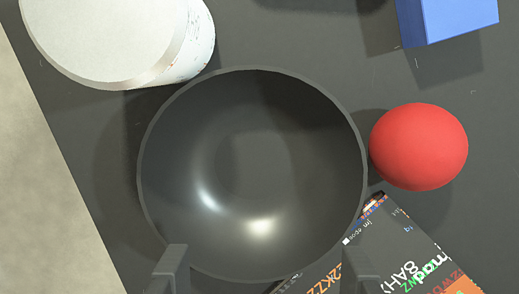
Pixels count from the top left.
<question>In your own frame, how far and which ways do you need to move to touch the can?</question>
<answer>64 millimeters to the left / 93 millimeters up / 30 millimeters forward.</answer>
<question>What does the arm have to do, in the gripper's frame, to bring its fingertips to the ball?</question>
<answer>100 millimeters to the right / 33 millimeters up / 87 millimeters forward.</answer>
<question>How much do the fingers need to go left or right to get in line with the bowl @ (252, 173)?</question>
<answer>11 millimeters to the left.</answer>
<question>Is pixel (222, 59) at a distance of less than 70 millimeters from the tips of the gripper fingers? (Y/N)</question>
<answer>N.</answer>
